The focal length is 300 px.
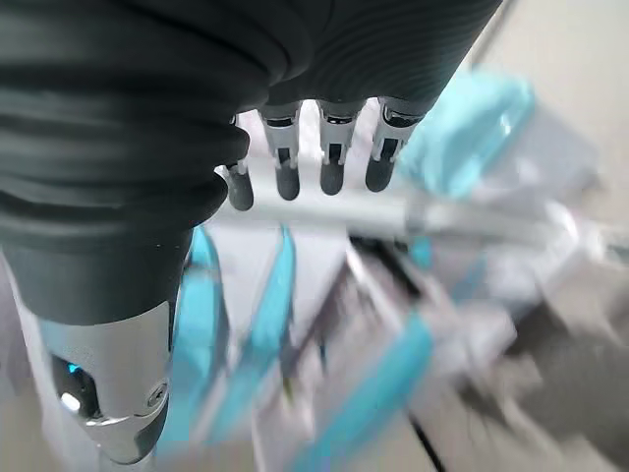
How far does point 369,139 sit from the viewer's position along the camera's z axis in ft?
1.010

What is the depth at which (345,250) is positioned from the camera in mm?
305

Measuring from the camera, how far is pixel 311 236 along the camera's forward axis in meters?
0.286

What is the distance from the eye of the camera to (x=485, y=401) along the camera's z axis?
0.791 m

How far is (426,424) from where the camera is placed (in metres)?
0.936
